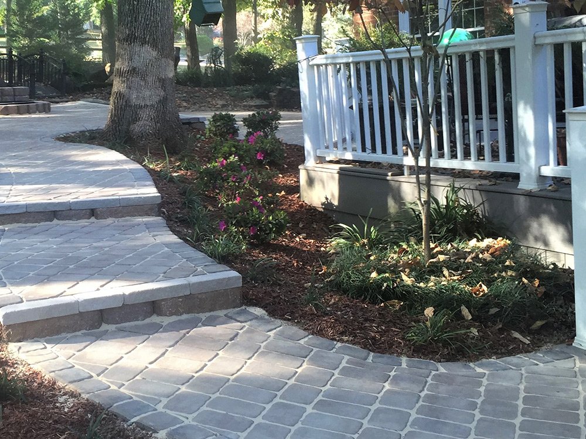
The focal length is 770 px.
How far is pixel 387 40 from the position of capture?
1264 centimetres

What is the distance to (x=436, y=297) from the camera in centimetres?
448

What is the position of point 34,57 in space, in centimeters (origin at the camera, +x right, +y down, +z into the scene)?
(-667, -419, 1945)

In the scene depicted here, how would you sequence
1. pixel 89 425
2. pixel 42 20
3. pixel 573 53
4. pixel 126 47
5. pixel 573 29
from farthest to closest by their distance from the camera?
pixel 42 20 > pixel 126 47 > pixel 573 53 > pixel 573 29 > pixel 89 425

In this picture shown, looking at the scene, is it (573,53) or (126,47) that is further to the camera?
(126,47)

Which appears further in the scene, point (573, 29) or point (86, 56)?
point (86, 56)

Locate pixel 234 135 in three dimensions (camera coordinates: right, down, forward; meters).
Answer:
(-0.73, -1.04, 9.50)

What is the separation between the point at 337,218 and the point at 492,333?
2.75 meters

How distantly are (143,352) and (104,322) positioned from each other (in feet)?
1.39

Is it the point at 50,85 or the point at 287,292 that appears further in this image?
the point at 50,85

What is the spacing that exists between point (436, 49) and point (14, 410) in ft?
10.7

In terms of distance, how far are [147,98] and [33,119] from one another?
5.45m

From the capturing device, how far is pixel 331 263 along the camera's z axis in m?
5.39

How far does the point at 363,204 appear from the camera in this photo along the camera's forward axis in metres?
6.42

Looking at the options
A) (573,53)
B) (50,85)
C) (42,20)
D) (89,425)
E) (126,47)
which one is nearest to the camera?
(89,425)

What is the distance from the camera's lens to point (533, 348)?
4089 millimetres

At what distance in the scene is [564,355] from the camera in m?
3.93

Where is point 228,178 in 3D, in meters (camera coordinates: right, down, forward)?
(-0.60, -0.38, 7.09)

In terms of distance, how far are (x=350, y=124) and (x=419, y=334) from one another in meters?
3.01

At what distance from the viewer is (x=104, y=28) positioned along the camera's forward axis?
2956cm

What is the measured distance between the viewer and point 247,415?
3161 millimetres

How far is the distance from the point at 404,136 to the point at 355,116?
0.48 meters

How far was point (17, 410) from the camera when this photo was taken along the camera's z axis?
316 centimetres
